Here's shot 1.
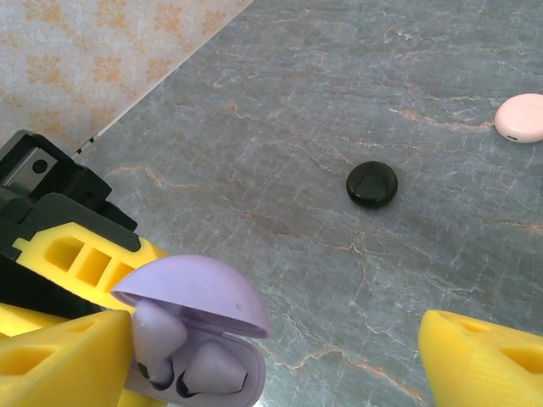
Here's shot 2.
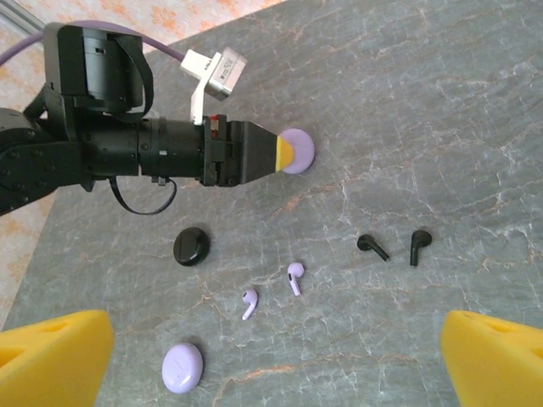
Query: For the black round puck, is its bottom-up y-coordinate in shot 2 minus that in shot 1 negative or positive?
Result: negative
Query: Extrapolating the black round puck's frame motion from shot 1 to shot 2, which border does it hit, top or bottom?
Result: bottom
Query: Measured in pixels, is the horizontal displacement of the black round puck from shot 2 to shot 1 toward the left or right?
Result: right
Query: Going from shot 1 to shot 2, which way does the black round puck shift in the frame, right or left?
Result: left
